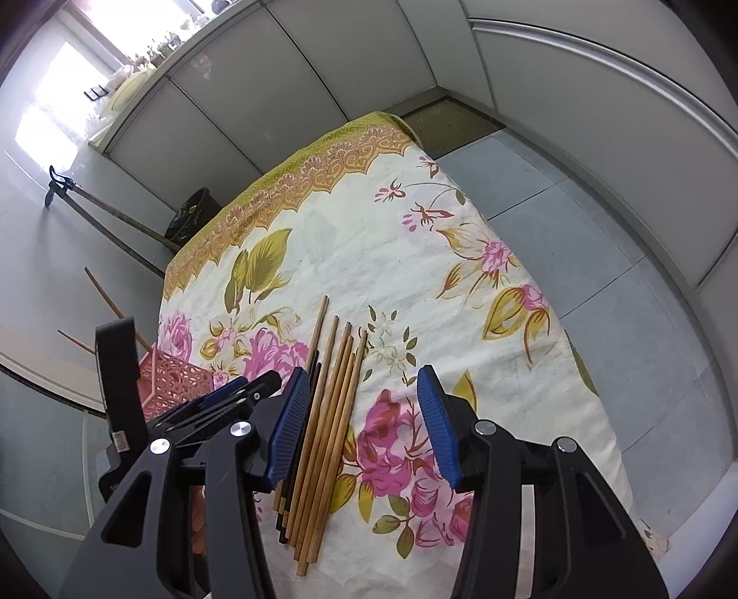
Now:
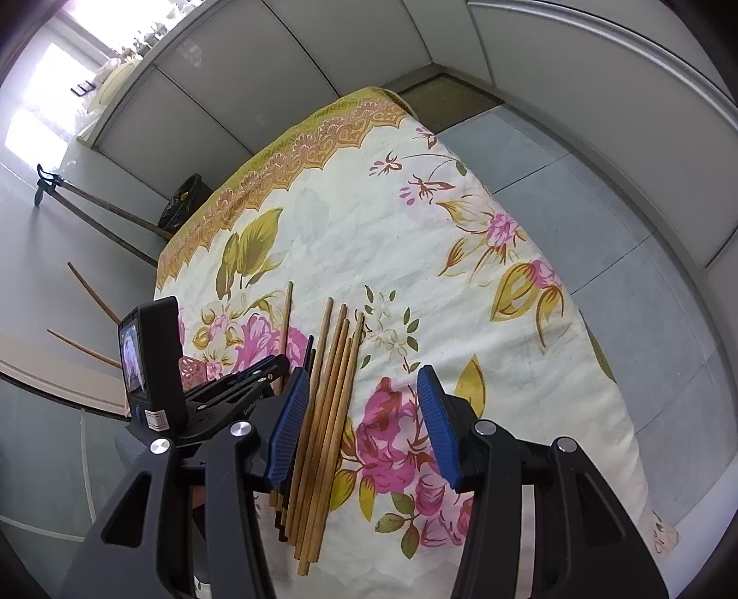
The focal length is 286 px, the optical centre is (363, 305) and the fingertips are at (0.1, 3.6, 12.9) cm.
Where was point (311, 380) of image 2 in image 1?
[316, 390]
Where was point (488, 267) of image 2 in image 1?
[482, 291]
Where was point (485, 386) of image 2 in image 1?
[476, 398]
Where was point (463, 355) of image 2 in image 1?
[457, 370]
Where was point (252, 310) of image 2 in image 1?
[260, 324]
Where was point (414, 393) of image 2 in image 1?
[412, 403]
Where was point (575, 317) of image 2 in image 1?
[560, 336]
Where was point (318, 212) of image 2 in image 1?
[325, 234]
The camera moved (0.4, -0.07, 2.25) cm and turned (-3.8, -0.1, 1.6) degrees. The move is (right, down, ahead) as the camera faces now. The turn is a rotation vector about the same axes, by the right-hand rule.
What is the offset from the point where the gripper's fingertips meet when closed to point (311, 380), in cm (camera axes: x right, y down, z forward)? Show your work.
In image 1: (316, 390)
Lens distortion: small
Without the rotation = (316, 390) rotated by (3.8, 0.1, -1.6) degrees = (319, 371)
Parallax in y = 371 - 380 = -9 px, too small to triangulate
Depth ~ 24.8 cm
Right of the camera ~ -4.7 cm
Down from the camera ~ 6.8 cm
From the fingertips = (right, down, depth) - fingertips = (-4.7, 6.8, 24.8) - (0.1, 3.6, 12.9) = (-4.8, 3.2, 11.9) cm
If I closed now, would that point be between the fingertips? no
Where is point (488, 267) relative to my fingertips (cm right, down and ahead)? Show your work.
In image 1: (482, 291)
Lens distortion: small
Without the rotation = (482, 291) rotated by (3.8, 0.1, -1.6) degrees = (483, 269)
Parallax in x = 483 - 488 = -5 px, too small to triangulate
Depth ~ 21.0 cm
Right of the camera ~ 9.9 cm
Down from the camera ~ -3.0 cm
From the fingertips = (right, down, depth) - fingertips = (9.9, -3.0, 21.0) - (0.1, 3.6, 12.9) = (9.8, -6.6, 8.1) cm
If I closed now, would that point be between the fingertips? no
